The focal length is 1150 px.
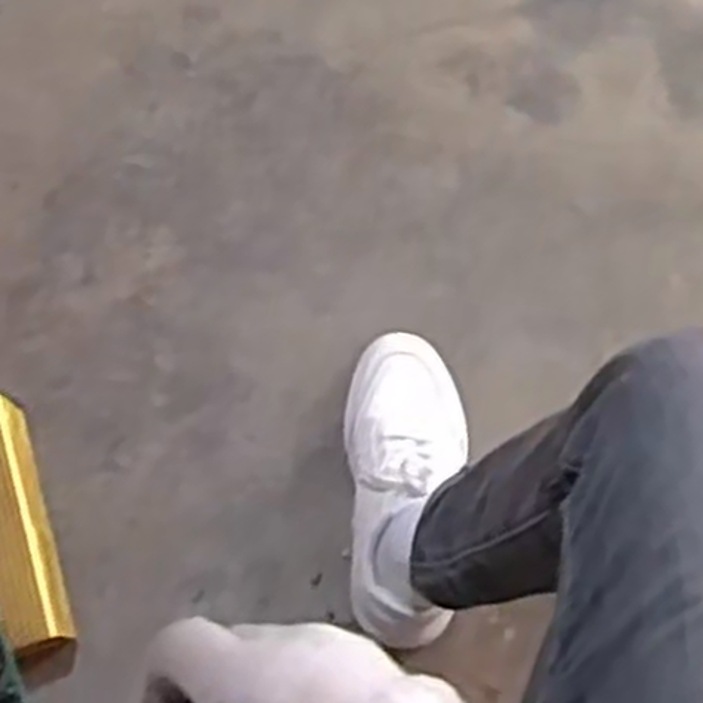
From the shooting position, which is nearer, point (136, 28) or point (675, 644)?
point (675, 644)

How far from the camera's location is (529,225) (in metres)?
1.068

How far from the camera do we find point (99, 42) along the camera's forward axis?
3.732 ft

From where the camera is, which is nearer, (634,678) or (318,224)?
(634,678)

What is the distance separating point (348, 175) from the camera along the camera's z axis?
3.478ft

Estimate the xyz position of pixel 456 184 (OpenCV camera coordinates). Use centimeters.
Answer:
(9.8, -15.6, 106.4)

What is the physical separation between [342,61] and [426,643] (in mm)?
541

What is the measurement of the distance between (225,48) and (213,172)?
0.458 feet

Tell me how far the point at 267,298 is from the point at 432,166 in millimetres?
198

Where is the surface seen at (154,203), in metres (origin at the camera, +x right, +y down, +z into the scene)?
(-0.184, -0.139, 1.077)

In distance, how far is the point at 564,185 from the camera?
107.4 cm

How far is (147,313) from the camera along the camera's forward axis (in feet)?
3.425

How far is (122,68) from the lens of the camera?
3.714 ft

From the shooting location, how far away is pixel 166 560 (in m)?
0.986

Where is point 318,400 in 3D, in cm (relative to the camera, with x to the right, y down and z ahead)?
(-2.9, 4.3, 103.1)

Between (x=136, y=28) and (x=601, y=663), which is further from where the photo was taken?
(x=136, y=28)

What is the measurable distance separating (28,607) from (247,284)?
0.330 meters

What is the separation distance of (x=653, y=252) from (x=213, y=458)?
0.444 metres

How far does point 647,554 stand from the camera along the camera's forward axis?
0.531 metres

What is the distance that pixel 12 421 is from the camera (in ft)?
3.213

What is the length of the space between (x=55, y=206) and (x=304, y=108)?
0.829 ft
